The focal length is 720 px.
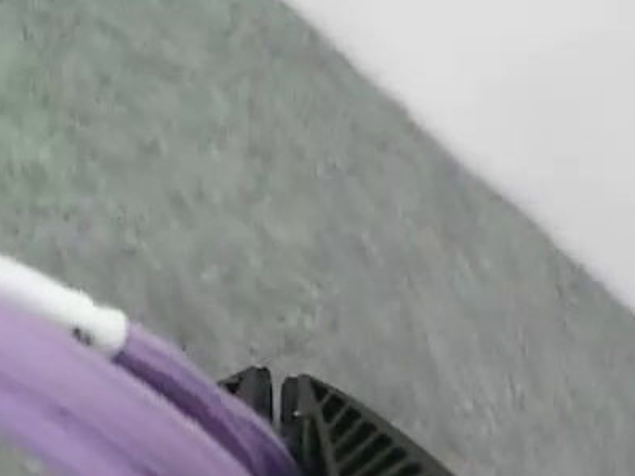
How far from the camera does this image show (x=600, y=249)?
0.386 meters

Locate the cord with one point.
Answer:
[131,433]

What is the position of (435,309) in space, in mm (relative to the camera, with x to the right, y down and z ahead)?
(54, 32, 324)

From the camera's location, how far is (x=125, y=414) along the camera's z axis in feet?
0.241

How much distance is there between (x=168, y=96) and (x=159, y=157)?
3.0 cm

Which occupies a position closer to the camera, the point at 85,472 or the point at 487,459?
the point at 85,472

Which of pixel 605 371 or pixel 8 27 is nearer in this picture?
pixel 8 27

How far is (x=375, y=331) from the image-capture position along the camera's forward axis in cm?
30.5

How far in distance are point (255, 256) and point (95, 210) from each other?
6.4cm

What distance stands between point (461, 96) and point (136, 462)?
327 mm

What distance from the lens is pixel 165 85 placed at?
0.308m

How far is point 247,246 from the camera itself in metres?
0.294

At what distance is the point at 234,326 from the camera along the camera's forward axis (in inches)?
10.96

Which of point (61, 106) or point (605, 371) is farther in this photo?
point (605, 371)

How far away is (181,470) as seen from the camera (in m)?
0.076

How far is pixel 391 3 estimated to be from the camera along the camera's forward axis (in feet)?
1.163

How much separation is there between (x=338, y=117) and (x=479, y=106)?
0.260 feet

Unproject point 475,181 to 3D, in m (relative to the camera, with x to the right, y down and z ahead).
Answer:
(0.081, -0.029, 0.367)
